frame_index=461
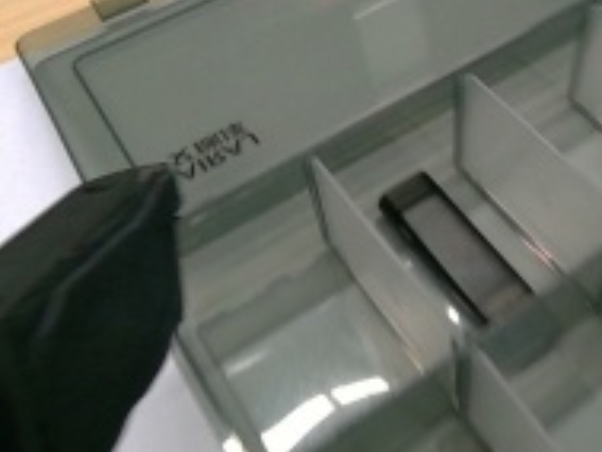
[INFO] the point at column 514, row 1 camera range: 0.247 meters.
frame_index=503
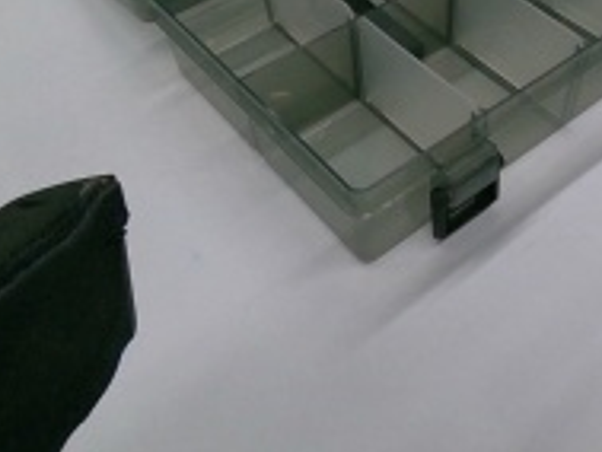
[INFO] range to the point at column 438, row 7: 0.259 meters.
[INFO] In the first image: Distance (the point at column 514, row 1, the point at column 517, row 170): 0.099 meters.
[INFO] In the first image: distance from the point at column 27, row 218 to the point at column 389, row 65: 0.128 meters.
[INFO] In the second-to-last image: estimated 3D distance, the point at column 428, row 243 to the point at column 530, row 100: 0.061 meters.
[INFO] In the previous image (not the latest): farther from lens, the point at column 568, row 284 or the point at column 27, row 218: The point at column 27, row 218.
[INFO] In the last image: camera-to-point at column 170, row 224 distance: 0.249 meters.
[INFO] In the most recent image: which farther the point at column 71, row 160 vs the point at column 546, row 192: The point at column 71, row 160.
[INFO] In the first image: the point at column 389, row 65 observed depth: 0.242 meters.
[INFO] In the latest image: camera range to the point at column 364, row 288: 0.222 meters.
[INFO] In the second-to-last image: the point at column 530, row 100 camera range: 0.212 meters.
